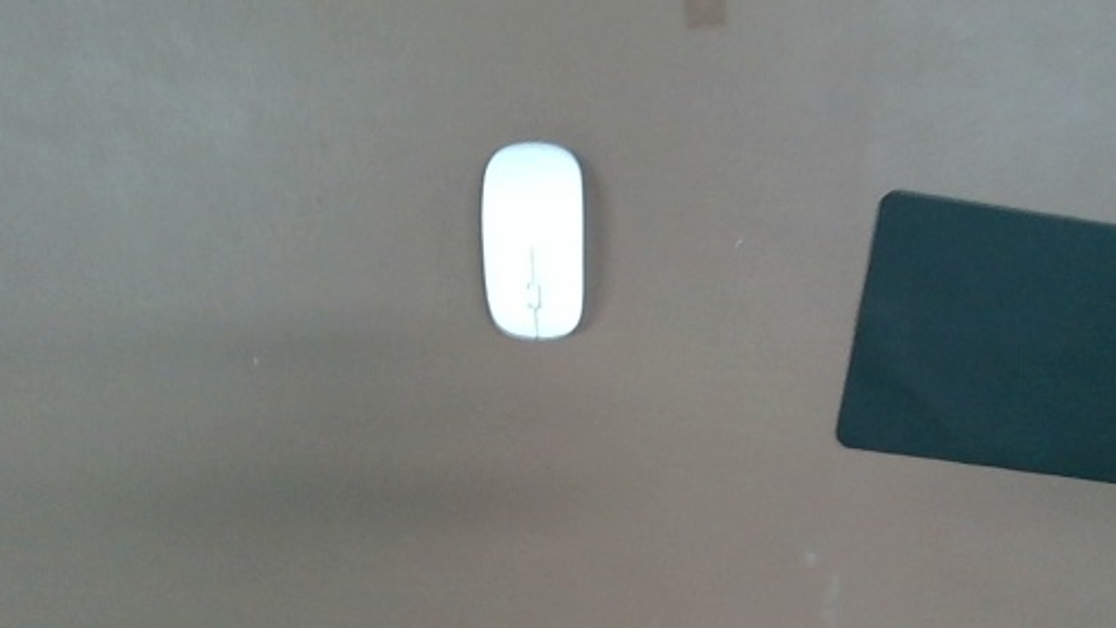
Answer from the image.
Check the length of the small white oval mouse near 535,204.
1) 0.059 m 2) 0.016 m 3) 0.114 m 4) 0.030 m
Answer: 3)
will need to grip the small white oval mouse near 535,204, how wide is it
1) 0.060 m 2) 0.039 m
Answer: 1)
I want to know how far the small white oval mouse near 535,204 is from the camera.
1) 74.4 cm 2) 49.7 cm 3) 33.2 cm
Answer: 2)
